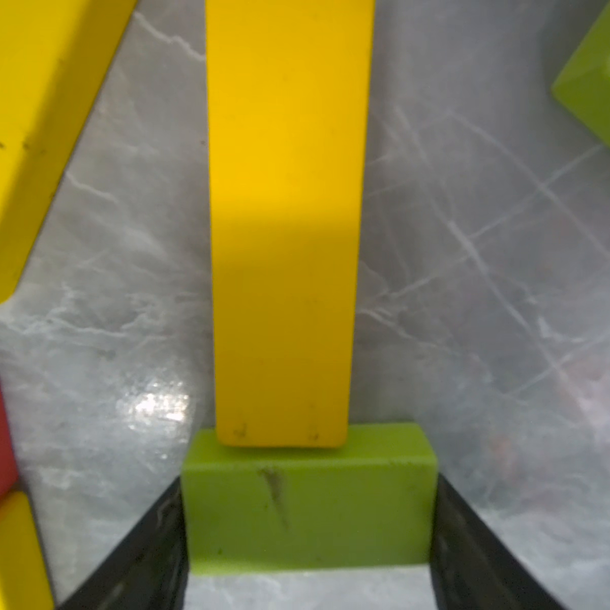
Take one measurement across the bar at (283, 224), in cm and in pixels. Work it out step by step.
Actual size ≈ 2.7 cm
Edge pixels: (210, 224), (360, 224)
Size in the image = 360 - 210 = 150 px
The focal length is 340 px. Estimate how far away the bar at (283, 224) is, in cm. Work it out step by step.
Depth = focal length · actual size / size in the image = 340 · 2.7 / 150 = 6.1 cm
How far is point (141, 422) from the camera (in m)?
0.087
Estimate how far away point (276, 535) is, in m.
0.078
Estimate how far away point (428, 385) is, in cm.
8.8
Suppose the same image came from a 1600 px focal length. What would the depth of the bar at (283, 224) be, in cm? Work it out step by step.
Depth = focal length · actual size / size in the image = 1600 · 2.7 / 150 = 28.8 cm
